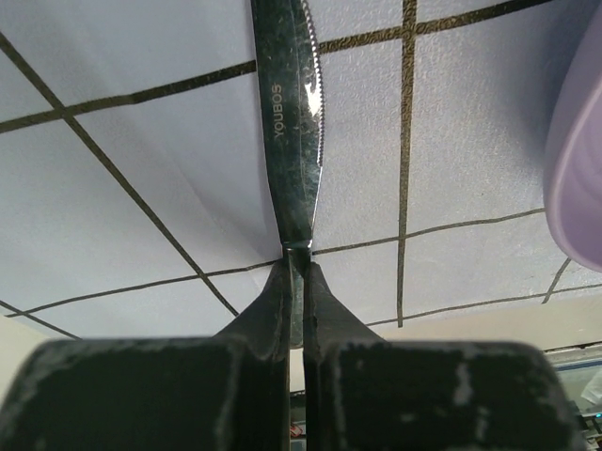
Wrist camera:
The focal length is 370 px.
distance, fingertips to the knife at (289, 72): 9 centimetres
